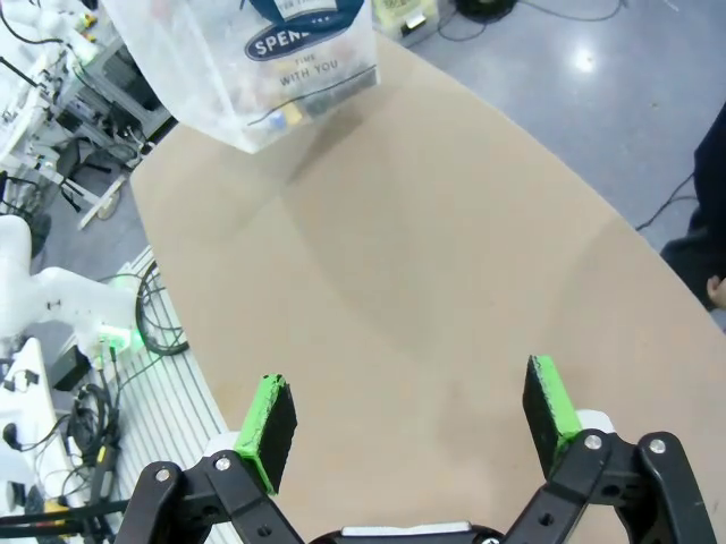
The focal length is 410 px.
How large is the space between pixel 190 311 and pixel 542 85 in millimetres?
1686

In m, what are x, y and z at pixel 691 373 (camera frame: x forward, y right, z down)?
(0.367, 0.387, 0.109)

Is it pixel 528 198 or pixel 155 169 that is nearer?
pixel 528 198

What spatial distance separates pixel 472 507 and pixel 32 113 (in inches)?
99.23

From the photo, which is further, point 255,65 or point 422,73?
point 422,73

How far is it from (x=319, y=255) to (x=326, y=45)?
289mm

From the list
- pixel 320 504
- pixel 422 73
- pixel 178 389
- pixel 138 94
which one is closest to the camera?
pixel 320 504

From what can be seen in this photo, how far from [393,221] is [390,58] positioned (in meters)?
0.334

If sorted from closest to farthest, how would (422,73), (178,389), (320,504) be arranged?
(320,504), (422,73), (178,389)

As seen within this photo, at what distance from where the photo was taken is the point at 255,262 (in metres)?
0.613

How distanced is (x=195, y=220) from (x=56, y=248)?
264.0 centimetres

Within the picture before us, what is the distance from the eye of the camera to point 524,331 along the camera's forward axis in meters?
0.455

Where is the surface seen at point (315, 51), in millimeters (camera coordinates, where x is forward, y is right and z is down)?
(471, -62, -296)

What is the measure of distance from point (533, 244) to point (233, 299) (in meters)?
0.436

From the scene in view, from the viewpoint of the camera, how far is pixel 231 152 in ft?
2.334

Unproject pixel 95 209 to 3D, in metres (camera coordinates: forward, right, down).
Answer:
(2.259, -1.745, -0.468)

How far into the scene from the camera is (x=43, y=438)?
2.619ft

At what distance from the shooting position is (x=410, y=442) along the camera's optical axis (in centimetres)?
45.9

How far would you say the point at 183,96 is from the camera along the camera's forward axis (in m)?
0.462

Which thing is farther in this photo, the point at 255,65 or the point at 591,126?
the point at 591,126

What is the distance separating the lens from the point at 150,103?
2106 mm

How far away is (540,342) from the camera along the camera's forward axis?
0.445 m

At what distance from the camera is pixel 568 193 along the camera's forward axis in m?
0.485
